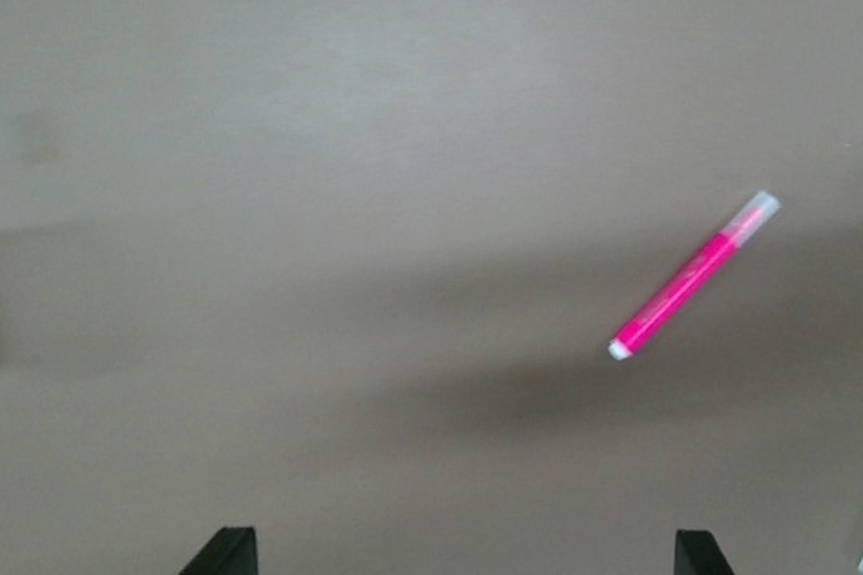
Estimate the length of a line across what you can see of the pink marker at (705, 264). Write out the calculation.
Physical size ≈ 13.5 cm
Endpoints: (613, 356), (772, 198)
Size in pixels = sqrt((772 - 613)^2 + (356 - 198)^2) = 224 px
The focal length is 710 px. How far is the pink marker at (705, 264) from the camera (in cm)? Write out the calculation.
Distance from the camera = focal length * physical size / size in pixels = 710 * 13.5 / 224 = 42.8 cm
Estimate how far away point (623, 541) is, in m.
0.458
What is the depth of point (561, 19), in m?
0.403
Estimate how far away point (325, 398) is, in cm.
43.0
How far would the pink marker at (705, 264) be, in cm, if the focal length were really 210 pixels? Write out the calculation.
Distance from the camera = focal length * physical size / size in pixels = 210 * 13.5 / 224 = 12.7 cm
